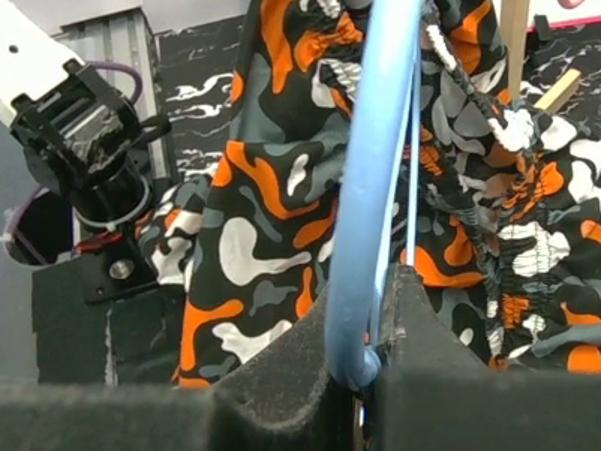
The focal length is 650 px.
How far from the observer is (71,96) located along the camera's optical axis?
0.520m

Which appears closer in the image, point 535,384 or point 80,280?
point 535,384

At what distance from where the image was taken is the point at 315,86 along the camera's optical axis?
281 millimetres

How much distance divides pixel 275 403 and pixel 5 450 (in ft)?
0.137

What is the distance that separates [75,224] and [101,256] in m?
0.060

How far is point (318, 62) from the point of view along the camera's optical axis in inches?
10.93

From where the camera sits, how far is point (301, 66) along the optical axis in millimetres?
281

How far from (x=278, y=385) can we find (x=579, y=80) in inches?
25.19

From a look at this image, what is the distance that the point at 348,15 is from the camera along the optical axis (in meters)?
0.274

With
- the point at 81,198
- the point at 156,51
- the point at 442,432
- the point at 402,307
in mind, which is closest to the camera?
the point at 442,432

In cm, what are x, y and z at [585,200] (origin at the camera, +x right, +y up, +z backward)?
(13.8, 1.2, -29.7)

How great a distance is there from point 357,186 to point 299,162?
0.218m

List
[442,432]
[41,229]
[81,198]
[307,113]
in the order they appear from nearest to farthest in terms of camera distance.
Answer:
[442,432]
[307,113]
[81,198]
[41,229]

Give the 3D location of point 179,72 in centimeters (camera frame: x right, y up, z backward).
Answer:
(-13.3, 17.3, -75.6)

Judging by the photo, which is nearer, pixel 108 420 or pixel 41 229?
pixel 108 420

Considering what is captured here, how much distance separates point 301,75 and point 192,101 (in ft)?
1.496

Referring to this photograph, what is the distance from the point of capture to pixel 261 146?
11.62 inches

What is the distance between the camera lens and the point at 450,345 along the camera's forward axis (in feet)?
0.295

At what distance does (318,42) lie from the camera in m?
0.276

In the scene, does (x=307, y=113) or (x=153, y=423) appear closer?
(x=153, y=423)

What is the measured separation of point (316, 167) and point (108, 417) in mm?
257

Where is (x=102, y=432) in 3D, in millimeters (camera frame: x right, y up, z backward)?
(-10, -10, -35)

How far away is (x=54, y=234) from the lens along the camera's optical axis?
2.135 feet
